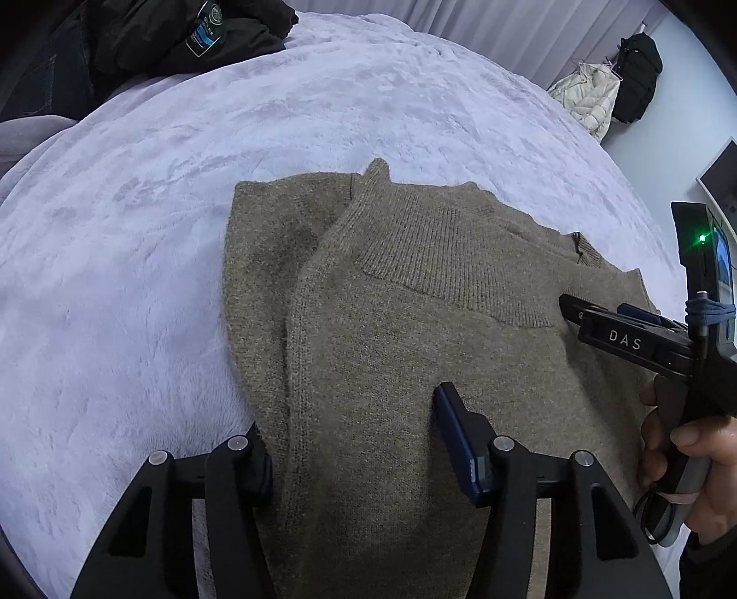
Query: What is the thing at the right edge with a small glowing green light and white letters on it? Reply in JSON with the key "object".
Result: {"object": "black hand-held gripper device"}
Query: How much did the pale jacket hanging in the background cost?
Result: Can't tell from the photo
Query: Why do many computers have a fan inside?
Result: A fan moves air over hot parts such as the processor so they don't overheat.
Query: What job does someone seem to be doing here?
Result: Folding or handling clothing
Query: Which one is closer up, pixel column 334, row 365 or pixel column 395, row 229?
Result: Pixel column 334, row 365.
